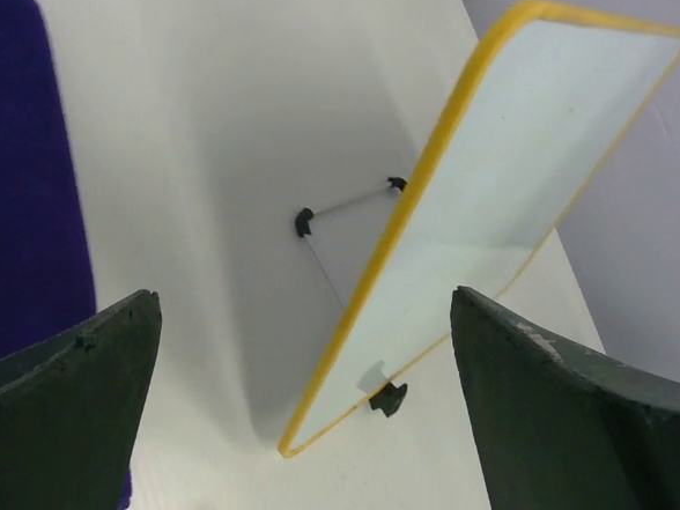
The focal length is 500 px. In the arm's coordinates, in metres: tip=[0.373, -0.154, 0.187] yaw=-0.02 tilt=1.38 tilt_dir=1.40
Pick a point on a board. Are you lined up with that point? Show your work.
Board: at (569, 65)
Where the gripper would land if it went straight down: (113, 375)
Offset right in the picture ≈ 0.104 m
Offset up in the picture ≈ 0.111 m
Picture right, in the arm's axes = (cos(yaw), sin(yaw)) = (cos(-0.02), sin(-0.02)) = (1.000, -0.020)
Picture up, in the arm's axes = (-sin(yaw), cos(yaw)) = (0.020, 1.000)
Move = offset right × picture right + offset up × picture up = 0.104 × (1.000, -0.020) + 0.111 × (0.020, 1.000) = (0.106, 0.109) m
Target = tip + move = (0.373, -0.154) + (0.106, 0.109) = (0.479, -0.045) m
Length of the move = √(0.106² + 0.109²) = 0.152 m
Lined up (within 0.02 m)? 0.152 ≥ 0.02, so no
